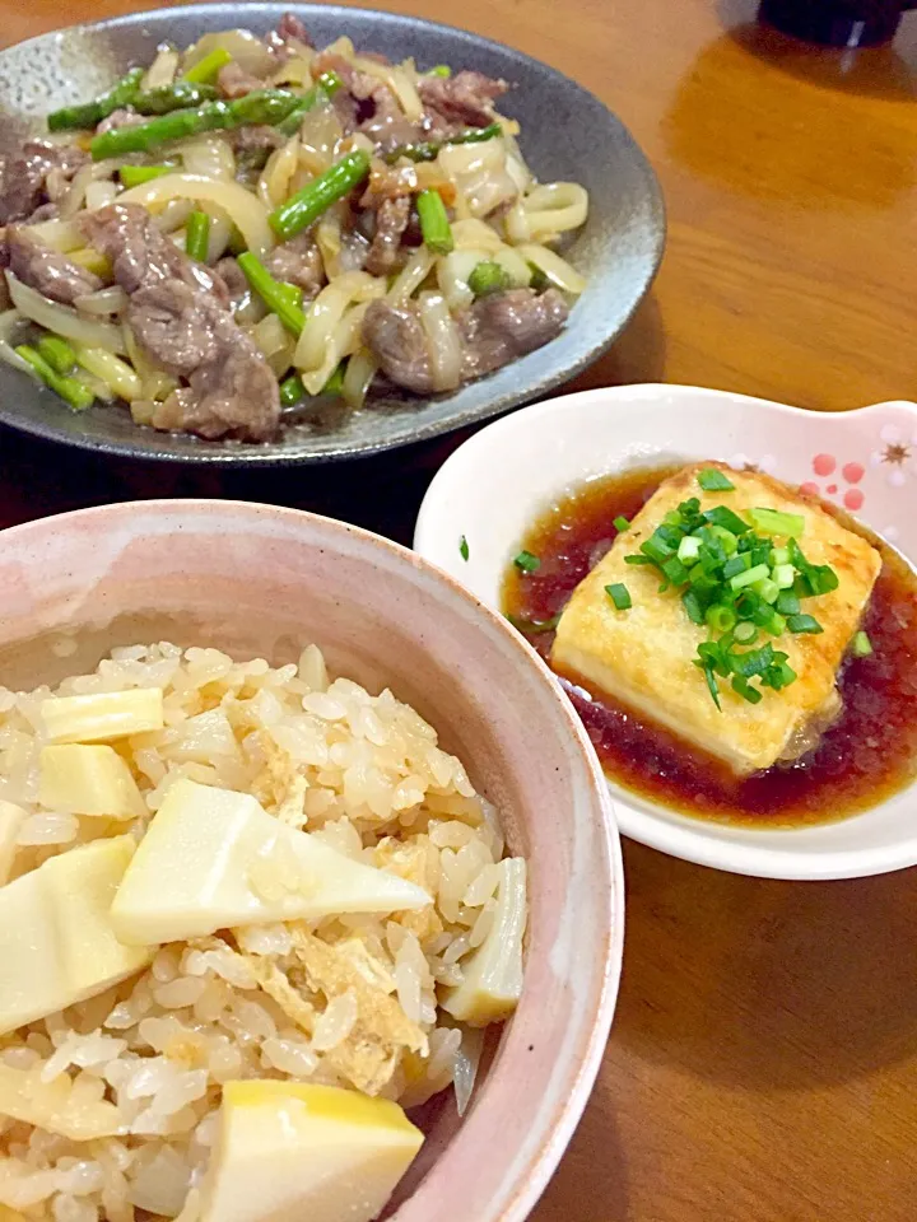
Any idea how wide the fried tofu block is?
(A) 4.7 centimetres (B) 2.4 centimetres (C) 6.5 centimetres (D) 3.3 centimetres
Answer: C
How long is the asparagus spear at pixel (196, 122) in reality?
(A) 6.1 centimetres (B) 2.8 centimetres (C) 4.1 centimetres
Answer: A
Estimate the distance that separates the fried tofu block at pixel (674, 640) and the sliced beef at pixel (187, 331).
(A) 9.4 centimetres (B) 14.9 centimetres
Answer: B
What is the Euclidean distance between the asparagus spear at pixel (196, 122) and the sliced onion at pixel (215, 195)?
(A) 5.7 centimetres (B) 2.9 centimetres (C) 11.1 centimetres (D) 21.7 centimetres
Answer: B
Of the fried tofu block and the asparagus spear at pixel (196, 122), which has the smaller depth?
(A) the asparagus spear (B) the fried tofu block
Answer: B
